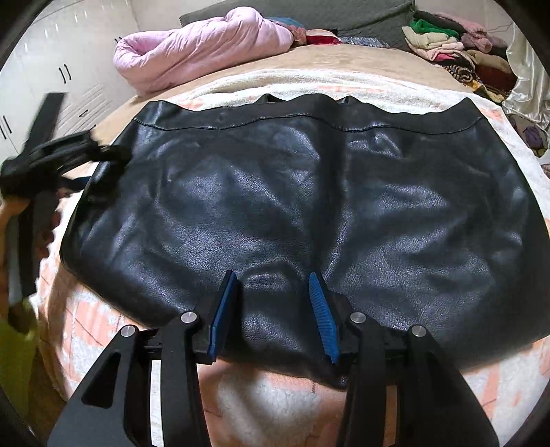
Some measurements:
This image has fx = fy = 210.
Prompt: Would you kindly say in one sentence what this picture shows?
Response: The picture shows a shiny black leather-like garment laid out on a bed in front of a gripper, with bedding and folded clothes in the background.

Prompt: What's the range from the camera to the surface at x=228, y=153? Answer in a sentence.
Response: From where the picture was taken, the surface at x=228, y=153 is about 17.0 cm away.

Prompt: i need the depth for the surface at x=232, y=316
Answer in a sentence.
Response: In camera coordinates, the surface at x=232, y=316 has a depth of 10.3 cm.

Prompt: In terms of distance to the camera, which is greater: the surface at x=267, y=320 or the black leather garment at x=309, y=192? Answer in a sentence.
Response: Comparing how far the surface at x=267, y=320 and the black leather garment at x=309, y=192 are from the camera, the farther is the black leather garment at x=309, y=192.

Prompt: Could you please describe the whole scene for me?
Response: A black, leather-like garment is spread out on a bed covered with a patterned sheet, with gripper jaws in the foreground and another black device held by a hand at the left. Behind it are a bunched-up pink blanket and a pile of folded clothes in several colours. White cabinets with dark handles stand at the upper left.

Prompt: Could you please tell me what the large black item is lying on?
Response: A patterned sheet on a bed

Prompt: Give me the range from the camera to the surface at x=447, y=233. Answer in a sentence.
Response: From the viewpoint of this photo, the surface at x=447, y=233 is 10.2 cm away.

